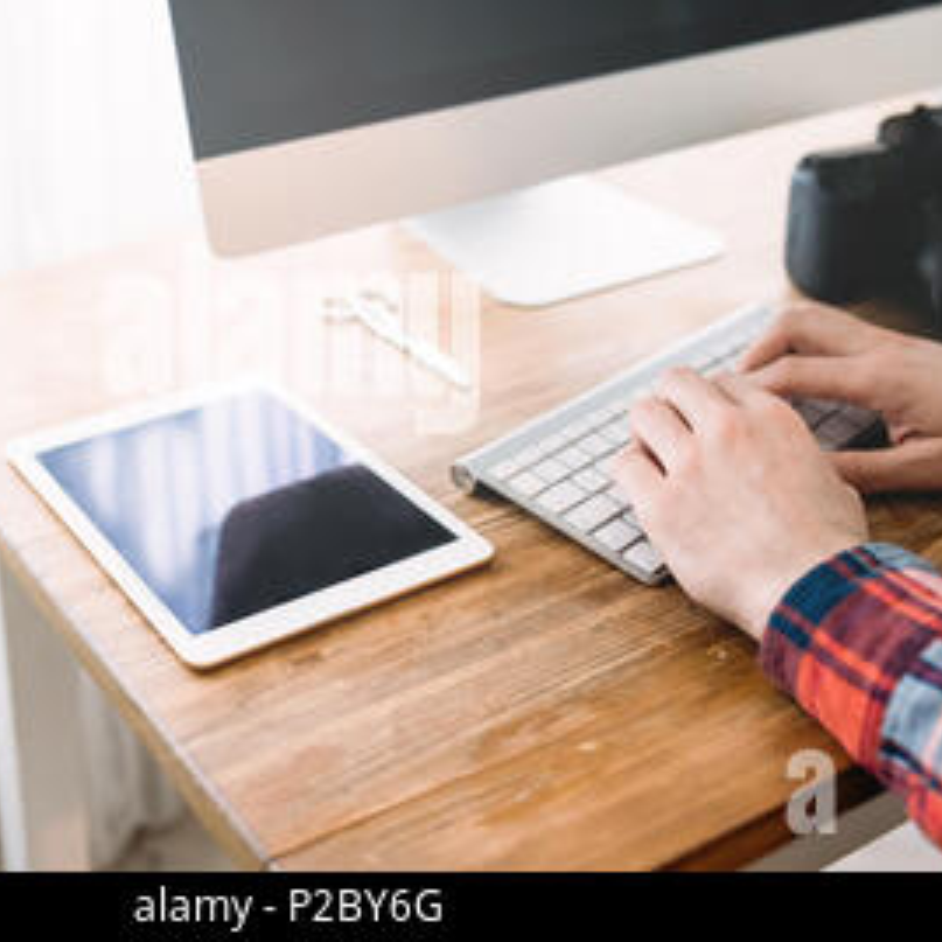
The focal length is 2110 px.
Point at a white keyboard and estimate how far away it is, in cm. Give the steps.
Pixel: (604, 428)
Opposite edges: (463, 488), (866, 411)
Size in the image = sqrt((866 - 463)**2 + (488 - 411)**2) = 410 px
Actual size ~ 23.1 cm
Distance from the camera = focal length * actual size / size in the image = 2110 * 23.1 / 410 = 118.9 cm
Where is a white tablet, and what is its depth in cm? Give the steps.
Pixel: (243, 516)
Opposite edges: (8, 456), (485, 562)
Size in the image = sqrt((485 - 8)**2 + (562 - 456)**2) = 489 px
Actual size ~ 27.0 cm
Distance from the camera = focal length * actual size / size in the image = 2110 * 27.0 / 489 = 116.5 cm
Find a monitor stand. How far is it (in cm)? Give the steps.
Pixel: (562, 239)
Opposite edges: (425, 239), (719, 239)
Size in the image = 719 - 425 = 294 px
Actual size ~ 20.6 cm
Distance from the camera = focal length * actual size / size in the image = 2110 * 20.6 / 294 = 147.8 cm
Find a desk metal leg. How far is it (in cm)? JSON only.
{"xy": [26, 723], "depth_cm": 141.9}
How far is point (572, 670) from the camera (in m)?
1.059
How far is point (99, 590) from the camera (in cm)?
111.7
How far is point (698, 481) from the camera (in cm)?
110.6
